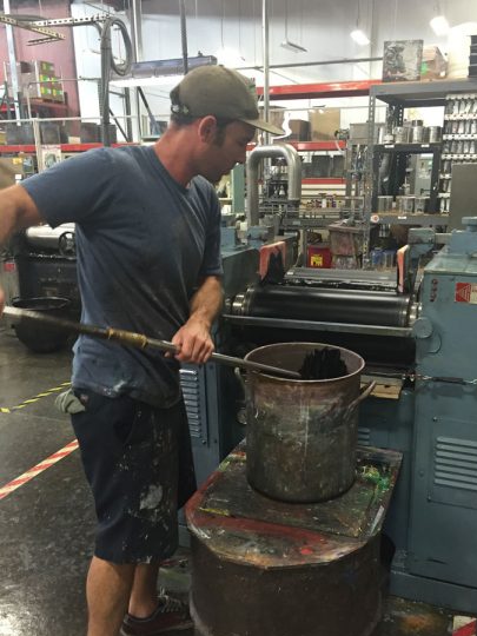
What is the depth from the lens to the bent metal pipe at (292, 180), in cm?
212.5
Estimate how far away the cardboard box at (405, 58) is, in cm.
412.5
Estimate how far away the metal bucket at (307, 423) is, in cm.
132.6
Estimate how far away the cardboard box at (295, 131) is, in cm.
697.7
